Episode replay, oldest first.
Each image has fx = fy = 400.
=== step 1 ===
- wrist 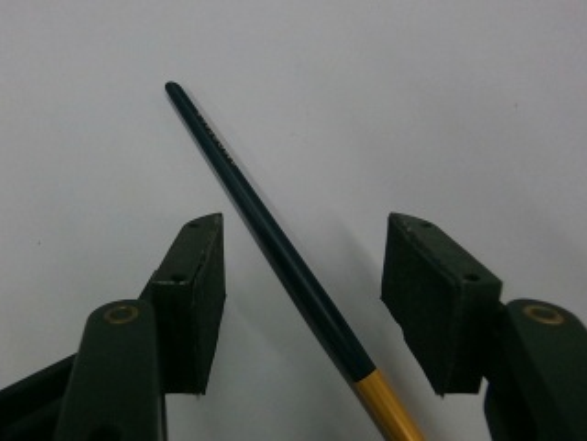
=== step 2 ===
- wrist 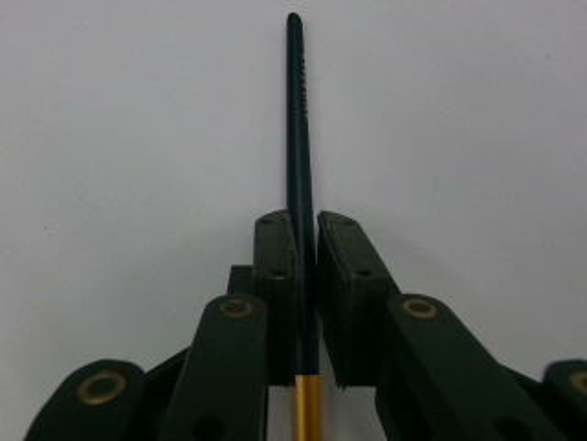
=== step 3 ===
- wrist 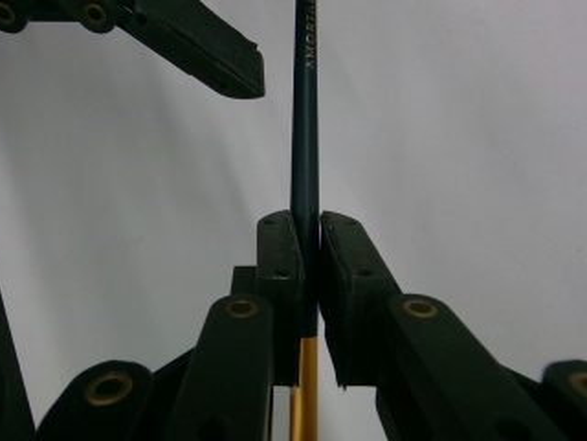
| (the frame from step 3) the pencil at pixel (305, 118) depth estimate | 3.9 in |
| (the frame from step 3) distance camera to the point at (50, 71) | 8.1 in |
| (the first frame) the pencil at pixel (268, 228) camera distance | 4.7 in |
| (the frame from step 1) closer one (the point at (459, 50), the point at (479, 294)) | the point at (479, 294) |
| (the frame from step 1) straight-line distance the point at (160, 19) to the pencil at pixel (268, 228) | 3.5 in |
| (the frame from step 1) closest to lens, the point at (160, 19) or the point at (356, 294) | the point at (356, 294) |
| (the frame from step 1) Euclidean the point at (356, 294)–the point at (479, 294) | 2.0 in |
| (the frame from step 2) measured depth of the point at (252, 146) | 4.7 in |
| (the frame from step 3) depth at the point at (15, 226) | 7.5 in |
